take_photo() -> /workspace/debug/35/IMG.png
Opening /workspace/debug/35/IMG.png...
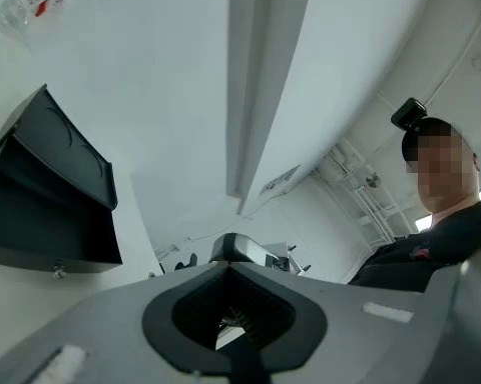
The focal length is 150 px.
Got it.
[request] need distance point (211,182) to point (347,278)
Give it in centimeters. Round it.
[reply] 250 centimetres.
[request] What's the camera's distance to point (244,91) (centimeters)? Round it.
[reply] 60 centimetres.
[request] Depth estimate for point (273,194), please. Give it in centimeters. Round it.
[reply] 197 centimetres.
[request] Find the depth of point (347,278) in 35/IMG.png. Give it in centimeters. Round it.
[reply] 193 centimetres.
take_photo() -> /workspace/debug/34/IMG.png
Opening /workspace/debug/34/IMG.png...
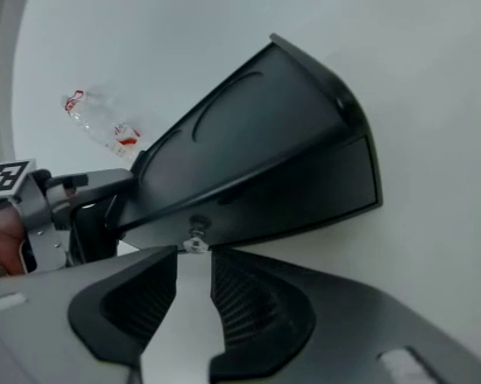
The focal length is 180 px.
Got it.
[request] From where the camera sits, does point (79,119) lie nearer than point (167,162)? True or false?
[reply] False.
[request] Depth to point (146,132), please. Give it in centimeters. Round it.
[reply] 43 centimetres.
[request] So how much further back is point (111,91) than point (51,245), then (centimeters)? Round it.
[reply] 22 centimetres.
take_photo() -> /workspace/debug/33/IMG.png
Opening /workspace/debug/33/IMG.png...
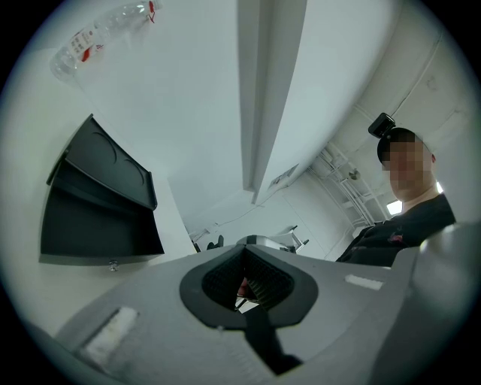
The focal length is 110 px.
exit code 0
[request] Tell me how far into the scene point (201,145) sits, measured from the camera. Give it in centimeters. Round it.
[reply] 59 centimetres.
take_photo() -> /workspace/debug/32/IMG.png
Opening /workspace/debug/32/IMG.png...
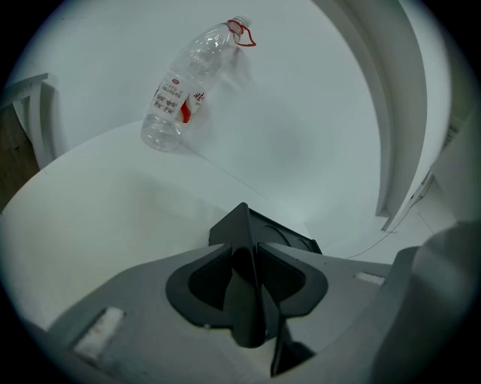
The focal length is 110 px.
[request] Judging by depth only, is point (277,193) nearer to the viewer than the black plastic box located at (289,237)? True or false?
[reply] False.
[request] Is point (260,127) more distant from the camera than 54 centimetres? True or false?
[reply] False.
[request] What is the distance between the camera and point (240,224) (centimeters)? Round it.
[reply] 12 centimetres.
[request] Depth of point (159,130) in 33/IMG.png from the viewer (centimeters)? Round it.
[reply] 38 centimetres.
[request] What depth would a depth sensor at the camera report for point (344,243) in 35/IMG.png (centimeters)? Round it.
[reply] 214 centimetres.
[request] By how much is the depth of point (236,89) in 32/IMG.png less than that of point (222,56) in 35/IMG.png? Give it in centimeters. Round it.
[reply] 21 centimetres.
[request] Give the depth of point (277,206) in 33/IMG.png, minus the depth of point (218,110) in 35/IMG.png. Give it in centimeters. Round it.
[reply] 141 centimetres.
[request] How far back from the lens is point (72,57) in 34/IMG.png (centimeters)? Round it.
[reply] 22 centimetres.
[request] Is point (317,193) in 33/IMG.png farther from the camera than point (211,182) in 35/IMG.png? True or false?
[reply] True.
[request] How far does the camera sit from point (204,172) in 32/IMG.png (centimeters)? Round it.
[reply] 26 centimetres.
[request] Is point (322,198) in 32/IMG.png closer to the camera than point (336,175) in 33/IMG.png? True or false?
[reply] True.
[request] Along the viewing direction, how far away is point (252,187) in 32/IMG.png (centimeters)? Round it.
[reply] 38 centimetres.
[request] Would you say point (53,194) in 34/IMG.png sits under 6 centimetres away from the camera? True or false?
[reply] False.
